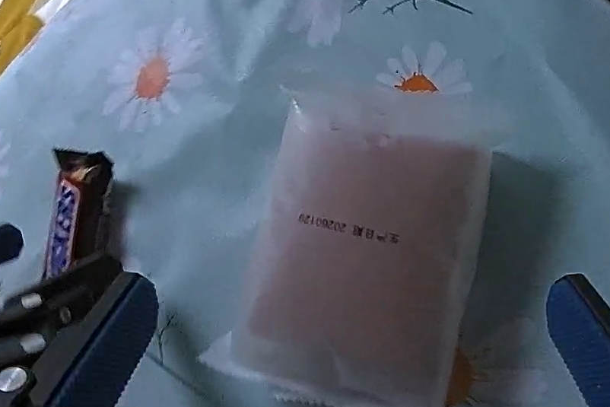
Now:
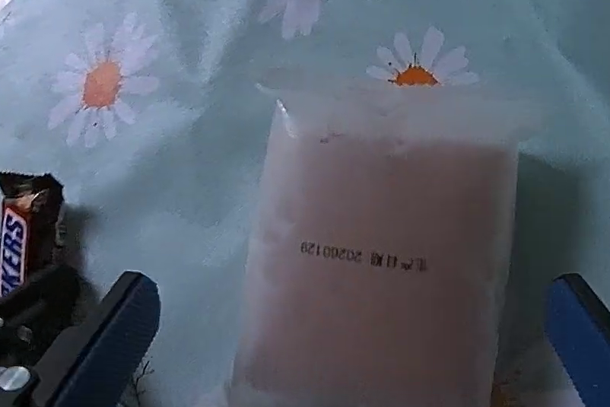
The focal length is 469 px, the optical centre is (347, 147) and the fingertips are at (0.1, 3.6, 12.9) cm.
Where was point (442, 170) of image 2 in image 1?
[419, 161]
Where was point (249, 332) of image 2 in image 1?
[253, 289]
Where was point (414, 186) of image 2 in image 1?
[395, 173]
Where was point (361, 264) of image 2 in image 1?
[345, 234]
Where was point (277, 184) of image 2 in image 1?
[286, 167]
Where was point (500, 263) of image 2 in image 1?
[468, 246]
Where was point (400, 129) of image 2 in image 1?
[388, 126]
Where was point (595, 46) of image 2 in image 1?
[569, 62]
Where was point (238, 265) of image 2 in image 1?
[253, 234]
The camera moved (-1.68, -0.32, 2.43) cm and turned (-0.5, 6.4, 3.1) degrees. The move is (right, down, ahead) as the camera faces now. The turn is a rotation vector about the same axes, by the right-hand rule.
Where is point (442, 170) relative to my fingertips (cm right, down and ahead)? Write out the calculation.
Match in image 1: (419, 161)
Lens distortion: small
Corrected for the turn = (419, 161) rotated by (0.5, -6.4, -3.1) degrees = (367, 154)
Shift in x = 367 - 442 = -75 px
Pixels from centre = 367 - 347 = 20 px
Depth = (focal length × move right - pixels from centre × move ahead) / shift = (469 × (-1.68) - 20 × 2.43) / (-75) = (-787.92 - 48.6) / (-75) = -836.52 / (-75) = 11.2 cm
Right of the camera = (x - centre x) × depth / focal length = (442 - 347) × 11.2 / 469 = 2.3 cm
Down from the camera = (y - centre y) × depth / focal length = (170 - 147) × 11.2 / 469 = 0.5 cm
Offset = (right, down, depth) - fingertips = (2.3, 0.5, 11.2) - (0.1, 3.6, 12.9) = (2.2, -3.1, -1.7) cm
Would the fingertips close on that exact spot? no
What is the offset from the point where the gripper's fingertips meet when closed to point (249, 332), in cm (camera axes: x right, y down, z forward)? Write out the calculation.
Match in image 1: (253, 289)
Lens distortion: too large to triangulate
Depth ≈ 11.3 cm
Right of the camera ≈ -2.5 cm
Down from the camera ≈ 4.8 cm
Offset = (right, down, depth) - fingertips = (-2.5, 4.8, 11.3) - (0.1, 3.6, 12.9) = (-2.6, 1.2, -1.6) cm
Would the fingertips close on that exact spot? maybe
